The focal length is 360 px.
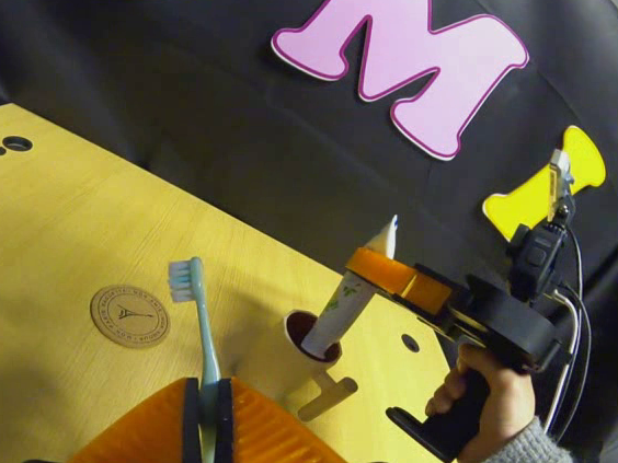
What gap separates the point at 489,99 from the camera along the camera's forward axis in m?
0.496

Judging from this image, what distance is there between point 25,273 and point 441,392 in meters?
0.430

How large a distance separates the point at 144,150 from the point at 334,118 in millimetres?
350

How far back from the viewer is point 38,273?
0.297 meters

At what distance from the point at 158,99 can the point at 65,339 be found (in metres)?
0.448

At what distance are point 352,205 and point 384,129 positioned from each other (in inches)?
6.72

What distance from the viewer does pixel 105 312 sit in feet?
1.058

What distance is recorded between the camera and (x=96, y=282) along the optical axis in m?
0.348

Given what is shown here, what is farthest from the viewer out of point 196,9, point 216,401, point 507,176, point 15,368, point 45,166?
point 507,176

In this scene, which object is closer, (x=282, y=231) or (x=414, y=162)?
(x=414, y=162)

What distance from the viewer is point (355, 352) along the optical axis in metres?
0.574

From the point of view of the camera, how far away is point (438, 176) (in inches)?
23.26

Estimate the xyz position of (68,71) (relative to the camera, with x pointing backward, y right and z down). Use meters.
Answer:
(-0.450, -0.402, -0.332)

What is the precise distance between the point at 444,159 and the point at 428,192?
7.5cm

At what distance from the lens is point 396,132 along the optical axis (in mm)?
539

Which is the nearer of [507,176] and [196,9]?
[196,9]

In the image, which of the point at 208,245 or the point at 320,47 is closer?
the point at 320,47

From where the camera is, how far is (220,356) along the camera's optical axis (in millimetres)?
382

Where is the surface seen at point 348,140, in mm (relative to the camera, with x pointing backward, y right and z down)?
(-551, 70, -164)

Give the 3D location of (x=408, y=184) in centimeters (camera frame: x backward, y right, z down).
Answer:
(-60.4, 18.0, -9.2)

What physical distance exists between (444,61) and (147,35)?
0.460 m

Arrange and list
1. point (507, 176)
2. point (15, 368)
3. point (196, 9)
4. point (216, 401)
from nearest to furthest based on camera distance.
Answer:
point (216, 401) < point (15, 368) < point (196, 9) < point (507, 176)

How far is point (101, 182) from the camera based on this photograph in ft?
1.675
